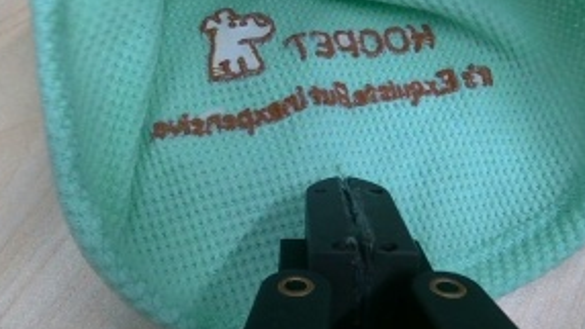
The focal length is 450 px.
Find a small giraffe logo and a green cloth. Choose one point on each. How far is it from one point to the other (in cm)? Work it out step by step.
Small giraffe logo: pixel (236, 31), depth ~ 12.4 cm
Green cloth: pixel (260, 68), depth ~ 12.1 cm
Gap in the image plane ~ 1.3 cm
Depth gap = 12.4 - 12.1 = 0.3 cm
Distance = sqrt(gap in the image plane**2 + depth gap**2) = sqrt(1.3**2 + 0.3**2) = 1.3 cm
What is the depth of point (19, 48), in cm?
12.4
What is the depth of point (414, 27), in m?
0.131
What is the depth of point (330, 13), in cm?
13.0
